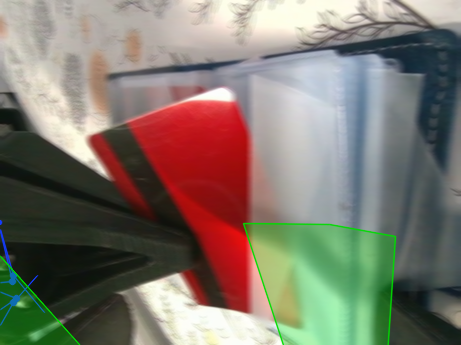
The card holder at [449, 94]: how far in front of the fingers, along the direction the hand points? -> 0.8 centimetres
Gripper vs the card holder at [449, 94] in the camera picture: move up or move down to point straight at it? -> Up
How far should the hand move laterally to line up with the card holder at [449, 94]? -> Right: 4.3 centimetres
